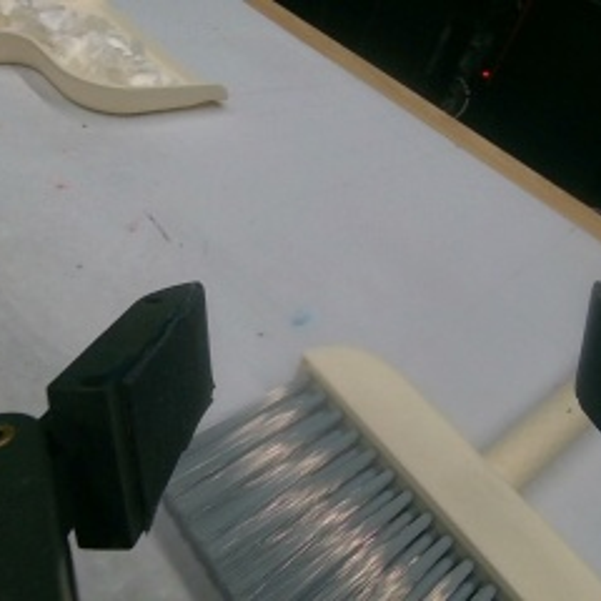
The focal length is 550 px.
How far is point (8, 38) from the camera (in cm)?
32.7
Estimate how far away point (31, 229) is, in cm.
24.5
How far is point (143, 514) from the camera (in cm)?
7.3
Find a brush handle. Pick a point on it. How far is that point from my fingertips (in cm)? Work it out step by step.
Where the fingertips would meet: at (395, 332), depth ≈ 11.2 cm
Brush handle: at (549, 426), depth ≈ 25.5 cm
Ahead = object depth − fingertip depth = 25.5 − 11.2 = 14.3 cm
Right of the fingertips ≈ 8.4 cm
Down from the fingertips ≈ 5.3 cm
Straight-line distance = √(ahead² + right² + down²) = √(14.3² + 8.4² + 5.3²) = 17.4 cm
